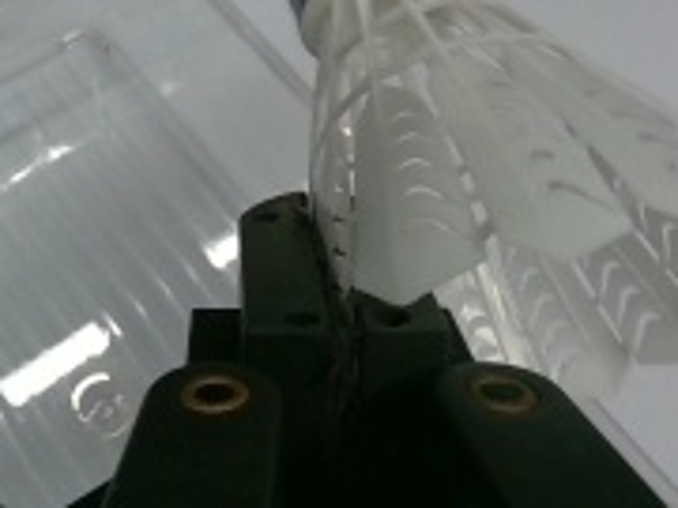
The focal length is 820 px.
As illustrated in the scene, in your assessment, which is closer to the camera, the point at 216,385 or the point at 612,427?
the point at 216,385

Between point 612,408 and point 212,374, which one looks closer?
point 212,374

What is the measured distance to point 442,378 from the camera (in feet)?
0.267

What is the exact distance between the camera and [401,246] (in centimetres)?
8.9

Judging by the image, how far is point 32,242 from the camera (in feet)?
0.829

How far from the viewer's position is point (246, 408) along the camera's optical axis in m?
0.073

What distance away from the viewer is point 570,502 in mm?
64

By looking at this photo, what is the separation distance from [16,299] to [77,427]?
0.148ft

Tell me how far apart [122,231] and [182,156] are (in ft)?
0.113

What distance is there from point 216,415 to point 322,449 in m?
0.017

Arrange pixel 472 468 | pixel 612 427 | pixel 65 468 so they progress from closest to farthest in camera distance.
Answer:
pixel 472 468 → pixel 65 468 → pixel 612 427

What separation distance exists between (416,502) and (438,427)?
0.038 ft

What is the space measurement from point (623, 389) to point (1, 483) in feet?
0.619

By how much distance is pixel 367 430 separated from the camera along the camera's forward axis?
0.085m

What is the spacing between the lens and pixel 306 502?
0.277 feet

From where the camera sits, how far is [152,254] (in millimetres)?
258

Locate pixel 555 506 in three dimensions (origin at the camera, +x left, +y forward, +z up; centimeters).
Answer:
(-1.6, 6.4, -1.9)

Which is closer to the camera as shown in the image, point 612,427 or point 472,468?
point 472,468

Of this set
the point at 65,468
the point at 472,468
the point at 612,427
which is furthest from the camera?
the point at 612,427

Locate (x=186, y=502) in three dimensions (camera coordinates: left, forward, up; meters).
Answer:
(0.012, 0.060, -0.019)

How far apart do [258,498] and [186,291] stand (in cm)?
19.8

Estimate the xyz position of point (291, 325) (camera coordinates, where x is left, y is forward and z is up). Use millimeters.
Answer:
(5, 86, -7)

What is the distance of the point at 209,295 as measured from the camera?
0.839ft
